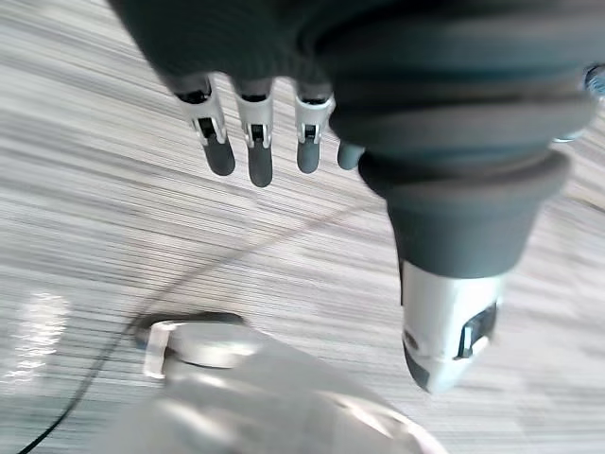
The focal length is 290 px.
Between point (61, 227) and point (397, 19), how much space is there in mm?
613

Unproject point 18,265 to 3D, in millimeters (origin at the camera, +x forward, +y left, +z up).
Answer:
(460, 474, -51)

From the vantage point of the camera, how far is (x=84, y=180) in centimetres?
49.7

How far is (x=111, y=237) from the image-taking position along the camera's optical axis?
500 millimetres

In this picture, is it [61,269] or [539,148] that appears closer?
[539,148]

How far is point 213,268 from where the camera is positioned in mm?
541

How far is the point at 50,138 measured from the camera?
489mm

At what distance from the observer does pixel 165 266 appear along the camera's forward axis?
51.9cm

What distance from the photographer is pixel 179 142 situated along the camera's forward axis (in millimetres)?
542

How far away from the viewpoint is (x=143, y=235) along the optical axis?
51.3 cm

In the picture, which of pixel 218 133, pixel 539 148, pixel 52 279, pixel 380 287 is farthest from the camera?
pixel 380 287

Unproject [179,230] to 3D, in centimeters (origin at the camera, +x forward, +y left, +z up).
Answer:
(53.0, 24.4, 0.8)

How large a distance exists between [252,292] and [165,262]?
16.7cm

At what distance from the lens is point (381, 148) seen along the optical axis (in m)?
0.059

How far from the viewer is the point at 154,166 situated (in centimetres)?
52.7

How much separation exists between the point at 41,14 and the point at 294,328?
29.11 inches

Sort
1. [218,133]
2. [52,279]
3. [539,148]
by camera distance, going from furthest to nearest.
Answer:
[52,279] → [218,133] → [539,148]

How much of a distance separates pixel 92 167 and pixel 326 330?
52.6cm

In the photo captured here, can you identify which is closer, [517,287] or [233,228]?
[233,228]

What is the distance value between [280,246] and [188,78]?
0.499 metres

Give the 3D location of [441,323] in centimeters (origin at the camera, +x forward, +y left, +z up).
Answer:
(7.2, -3.3, -2.3)

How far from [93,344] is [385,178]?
59.4 cm
